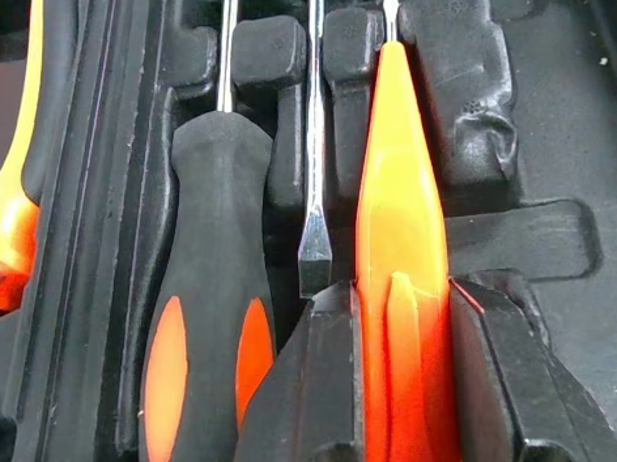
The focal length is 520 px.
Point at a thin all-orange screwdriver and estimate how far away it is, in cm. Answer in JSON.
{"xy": [401, 349], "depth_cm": 8.5}
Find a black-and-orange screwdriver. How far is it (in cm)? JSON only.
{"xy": [204, 349], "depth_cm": 9.5}
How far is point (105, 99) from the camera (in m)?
0.119
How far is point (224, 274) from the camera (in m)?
0.101
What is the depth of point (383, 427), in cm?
8.4
